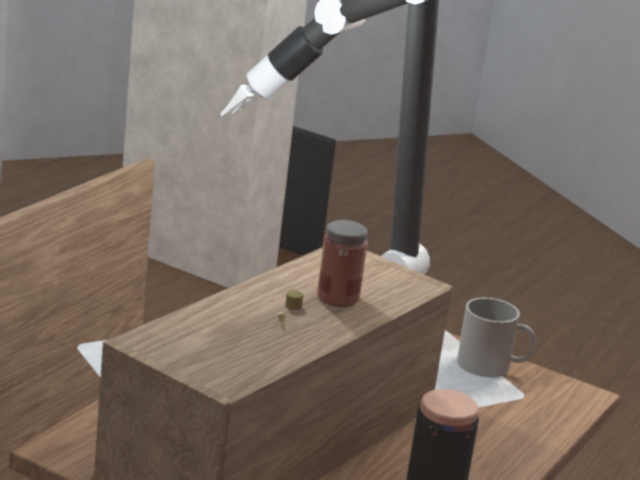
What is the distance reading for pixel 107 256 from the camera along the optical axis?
2.82 metres

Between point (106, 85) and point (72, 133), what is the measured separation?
0.21 metres

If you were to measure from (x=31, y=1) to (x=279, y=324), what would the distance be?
330.4cm

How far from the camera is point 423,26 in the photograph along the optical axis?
7.754ft

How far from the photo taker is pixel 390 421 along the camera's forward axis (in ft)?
7.43

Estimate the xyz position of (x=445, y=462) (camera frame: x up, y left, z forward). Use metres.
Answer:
(-0.310, -0.175, 2.095)

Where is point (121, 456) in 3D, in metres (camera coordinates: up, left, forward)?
(-0.294, 0.269, 2.037)

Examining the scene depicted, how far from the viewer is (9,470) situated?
2759mm

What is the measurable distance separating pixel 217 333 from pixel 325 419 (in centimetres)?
19.7

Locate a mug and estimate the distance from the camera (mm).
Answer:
(491, 337), 2454 mm

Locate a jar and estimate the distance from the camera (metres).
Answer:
(342, 263), 2.144 metres

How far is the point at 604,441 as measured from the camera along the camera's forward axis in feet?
13.19

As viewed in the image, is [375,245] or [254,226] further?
[375,245]

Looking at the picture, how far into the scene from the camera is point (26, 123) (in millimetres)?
5314

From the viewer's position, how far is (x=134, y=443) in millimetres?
2013

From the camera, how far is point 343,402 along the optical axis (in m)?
2.13

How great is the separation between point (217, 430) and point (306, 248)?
116.78 inches

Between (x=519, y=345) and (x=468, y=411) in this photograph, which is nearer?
(x=468, y=411)

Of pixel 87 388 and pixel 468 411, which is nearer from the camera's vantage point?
pixel 468 411
